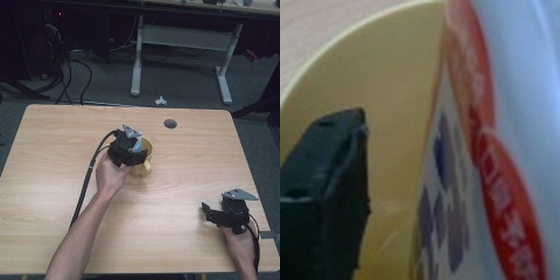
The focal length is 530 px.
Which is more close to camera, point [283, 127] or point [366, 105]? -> Point [283, 127] is closest.
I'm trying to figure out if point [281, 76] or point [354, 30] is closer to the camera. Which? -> That's point [354, 30].
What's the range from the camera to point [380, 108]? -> It's 12.7 cm away.
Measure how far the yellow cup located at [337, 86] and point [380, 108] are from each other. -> Looks like 2.1 cm.
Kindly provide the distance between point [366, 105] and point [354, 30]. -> approx 2.5 cm
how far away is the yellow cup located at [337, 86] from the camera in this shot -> Its depth is about 10.8 cm.
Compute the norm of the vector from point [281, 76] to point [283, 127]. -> Straight line: 14.8 cm.
